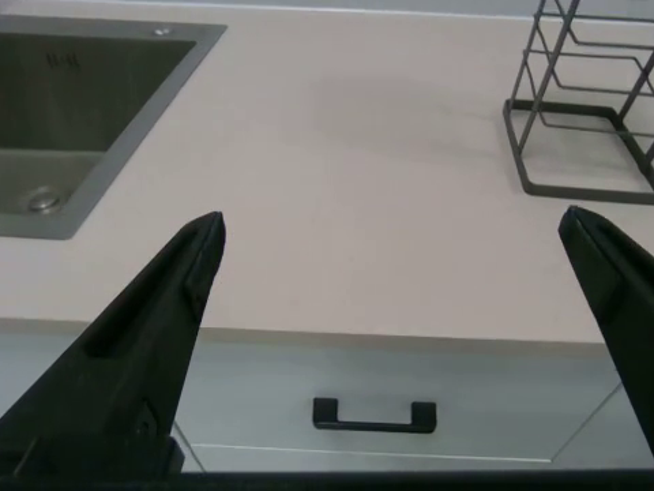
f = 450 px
foreground pick, the drawer handle located at (374, 426) vs the surface at (627, 314): The surface at (627, 314).
the surface at (495, 304) range from camera: 11.0 inches.
the surface at (606, 87) camera range: 19.9 inches.
